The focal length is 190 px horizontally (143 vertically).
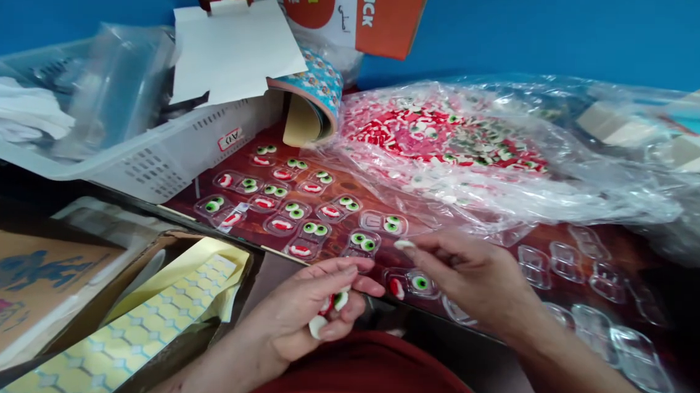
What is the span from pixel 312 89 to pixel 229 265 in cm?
51.9

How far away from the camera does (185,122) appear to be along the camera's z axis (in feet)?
0.643

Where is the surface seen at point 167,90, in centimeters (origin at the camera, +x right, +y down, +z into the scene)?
(-27.5, -21.2, 25.8)

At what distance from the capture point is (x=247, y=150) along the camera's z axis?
13.81 inches

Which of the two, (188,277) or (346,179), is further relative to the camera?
(188,277)

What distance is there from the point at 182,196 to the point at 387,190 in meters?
0.336

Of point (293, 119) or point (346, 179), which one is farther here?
point (293, 119)

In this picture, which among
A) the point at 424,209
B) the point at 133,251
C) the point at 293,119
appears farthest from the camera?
the point at 133,251

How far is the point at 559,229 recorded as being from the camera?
40.0 cm

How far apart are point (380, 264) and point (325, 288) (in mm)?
126

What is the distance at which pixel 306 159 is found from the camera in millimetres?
361

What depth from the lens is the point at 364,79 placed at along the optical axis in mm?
528

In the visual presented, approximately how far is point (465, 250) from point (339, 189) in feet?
0.715

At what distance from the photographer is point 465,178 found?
1.218 feet

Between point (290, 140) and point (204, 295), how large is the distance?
0.492 m

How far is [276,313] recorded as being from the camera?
0.153 m

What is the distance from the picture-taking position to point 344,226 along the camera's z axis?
12.01 inches

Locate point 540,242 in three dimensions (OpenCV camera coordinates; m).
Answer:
(0.322, 0.104, 0.377)

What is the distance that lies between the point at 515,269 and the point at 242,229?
0.977ft

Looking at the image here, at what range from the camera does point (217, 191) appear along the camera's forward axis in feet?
0.950

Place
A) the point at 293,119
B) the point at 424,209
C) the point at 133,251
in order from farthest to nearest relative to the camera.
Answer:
the point at 133,251 → the point at 293,119 → the point at 424,209

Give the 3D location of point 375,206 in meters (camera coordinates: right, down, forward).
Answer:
(0.041, 0.022, 0.341)
